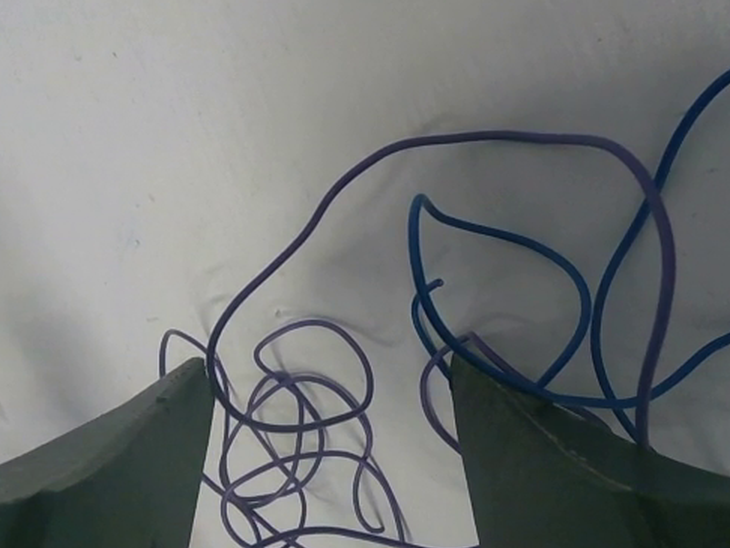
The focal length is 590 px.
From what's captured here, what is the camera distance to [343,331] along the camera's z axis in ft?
0.566

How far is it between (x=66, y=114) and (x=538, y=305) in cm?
19.4

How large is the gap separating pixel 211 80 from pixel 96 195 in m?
0.097

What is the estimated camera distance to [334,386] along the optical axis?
0.186m

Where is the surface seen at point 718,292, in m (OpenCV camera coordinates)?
(0.062, 0.003, 0.105)

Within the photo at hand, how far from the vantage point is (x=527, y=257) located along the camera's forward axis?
12.6 centimetres

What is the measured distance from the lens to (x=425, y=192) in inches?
5.35

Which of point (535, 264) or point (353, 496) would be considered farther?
point (353, 496)

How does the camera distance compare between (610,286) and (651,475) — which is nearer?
(651,475)

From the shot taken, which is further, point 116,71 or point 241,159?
point 116,71

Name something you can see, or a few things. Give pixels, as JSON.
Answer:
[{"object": "blue cable", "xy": [580, 280]}]

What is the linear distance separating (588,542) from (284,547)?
8.42 inches

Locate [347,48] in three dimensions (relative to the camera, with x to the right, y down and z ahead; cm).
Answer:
(-0.4, -5.1, 13.4)

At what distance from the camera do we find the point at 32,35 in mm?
217

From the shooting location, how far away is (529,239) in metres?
0.124

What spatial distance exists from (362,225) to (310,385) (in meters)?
0.067

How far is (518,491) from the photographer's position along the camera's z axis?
0.316ft

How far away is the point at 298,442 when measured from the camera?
212 mm
